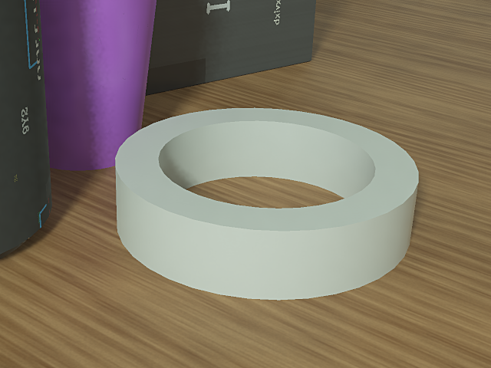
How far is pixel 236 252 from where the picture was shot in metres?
0.252

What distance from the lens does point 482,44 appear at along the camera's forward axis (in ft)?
1.767

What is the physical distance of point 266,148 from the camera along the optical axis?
1.097ft

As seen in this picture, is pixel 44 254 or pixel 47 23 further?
pixel 47 23

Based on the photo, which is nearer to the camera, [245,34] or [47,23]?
[47,23]

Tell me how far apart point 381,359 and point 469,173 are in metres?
0.142

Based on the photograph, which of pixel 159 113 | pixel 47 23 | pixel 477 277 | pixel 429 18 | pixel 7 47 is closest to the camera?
pixel 7 47

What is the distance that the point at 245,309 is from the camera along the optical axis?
0.252m

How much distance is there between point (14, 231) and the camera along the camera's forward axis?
266mm

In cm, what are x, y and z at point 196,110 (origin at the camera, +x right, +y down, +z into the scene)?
(-2.4, -3.5, 40.6)

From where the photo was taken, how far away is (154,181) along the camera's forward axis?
0.275 metres

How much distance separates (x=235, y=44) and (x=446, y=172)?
0.484 feet

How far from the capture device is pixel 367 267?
265mm

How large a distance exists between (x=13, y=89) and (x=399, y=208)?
0.125 metres

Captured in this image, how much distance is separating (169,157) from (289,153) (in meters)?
0.051

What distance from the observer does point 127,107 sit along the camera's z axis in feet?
1.097

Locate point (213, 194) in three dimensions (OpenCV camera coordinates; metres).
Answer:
(-0.012, 0.004, 0.323)

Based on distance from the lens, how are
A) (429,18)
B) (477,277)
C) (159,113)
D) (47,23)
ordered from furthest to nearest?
1. (429,18)
2. (159,113)
3. (47,23)
4. (477,277)

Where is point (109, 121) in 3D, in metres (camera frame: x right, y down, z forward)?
(-0.054, -0.025, 0.331)

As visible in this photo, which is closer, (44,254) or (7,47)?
(7,47)

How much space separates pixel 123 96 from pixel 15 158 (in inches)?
3.12

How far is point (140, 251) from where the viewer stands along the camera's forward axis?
27.3 cm

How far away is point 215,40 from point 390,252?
0.201 m
